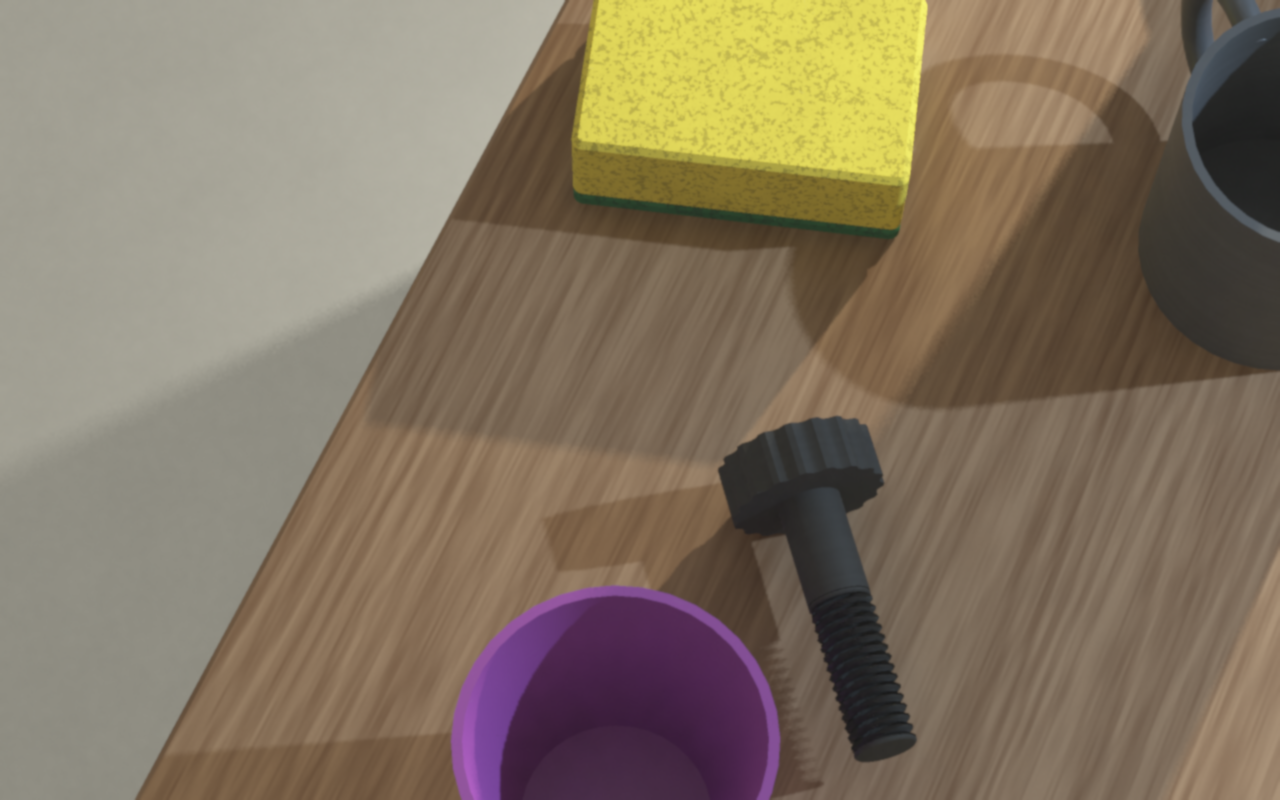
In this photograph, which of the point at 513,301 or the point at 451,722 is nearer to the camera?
the point at 451,722

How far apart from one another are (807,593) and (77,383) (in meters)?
1.094

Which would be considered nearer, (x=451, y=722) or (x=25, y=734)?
(x=451, y=722)

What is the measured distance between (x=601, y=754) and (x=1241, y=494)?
0.713 feet

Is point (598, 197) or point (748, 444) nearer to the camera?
point (748, 444)

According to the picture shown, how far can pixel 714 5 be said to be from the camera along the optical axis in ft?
3.110

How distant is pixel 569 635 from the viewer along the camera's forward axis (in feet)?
2.744

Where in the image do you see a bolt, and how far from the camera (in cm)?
(811, 513), 88.3 cm

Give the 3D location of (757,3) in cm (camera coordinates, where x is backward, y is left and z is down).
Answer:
(-94.8, -3.8, -12.7)

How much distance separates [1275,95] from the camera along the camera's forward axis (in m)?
0.943

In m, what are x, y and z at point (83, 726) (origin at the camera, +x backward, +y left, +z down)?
(-1.798, 0.339, 0.199)

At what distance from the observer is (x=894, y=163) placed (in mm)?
925

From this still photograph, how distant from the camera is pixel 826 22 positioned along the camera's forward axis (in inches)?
37.22

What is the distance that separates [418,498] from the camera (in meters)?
0.921

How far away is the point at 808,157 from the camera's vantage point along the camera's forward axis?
925 mm

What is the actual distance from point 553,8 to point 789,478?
1172 mm

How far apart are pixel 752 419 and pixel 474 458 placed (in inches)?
3.48

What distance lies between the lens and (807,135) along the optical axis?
929 mm
